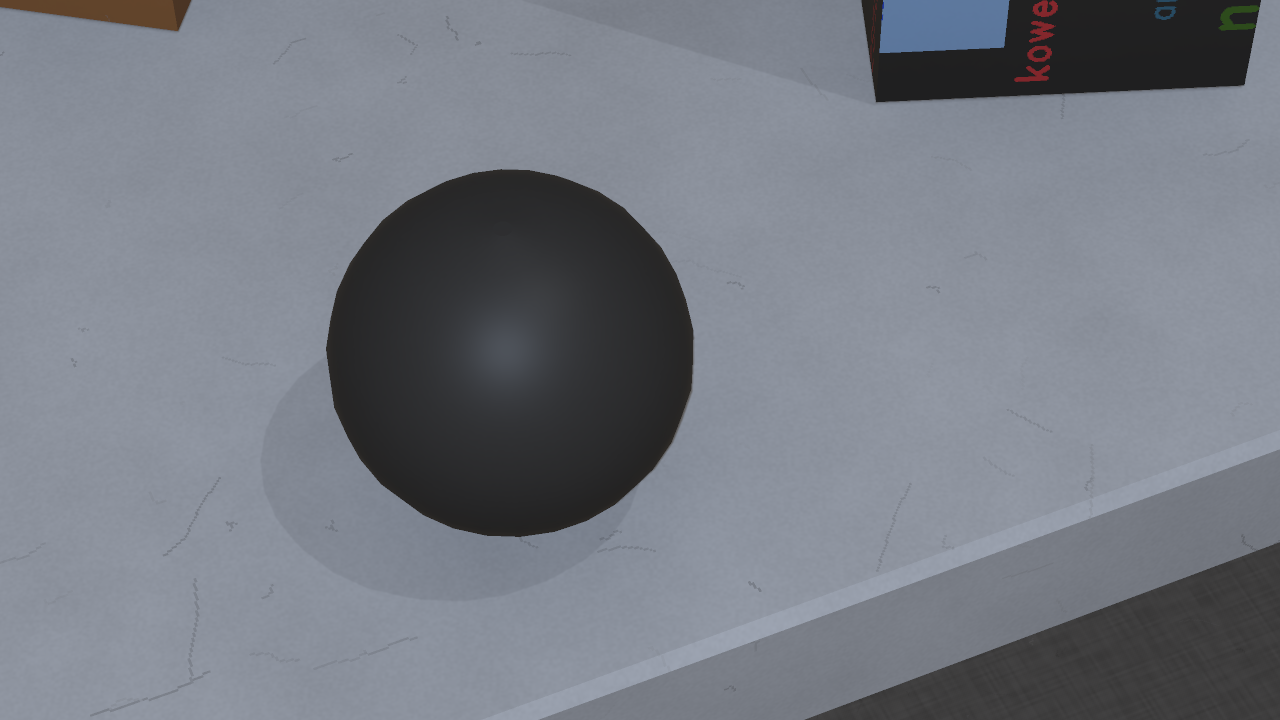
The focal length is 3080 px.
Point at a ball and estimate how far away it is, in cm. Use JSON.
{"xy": [510, 353], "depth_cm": 41.8}
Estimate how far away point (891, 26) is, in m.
0.499
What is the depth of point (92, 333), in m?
0.483
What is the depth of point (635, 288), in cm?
42.7
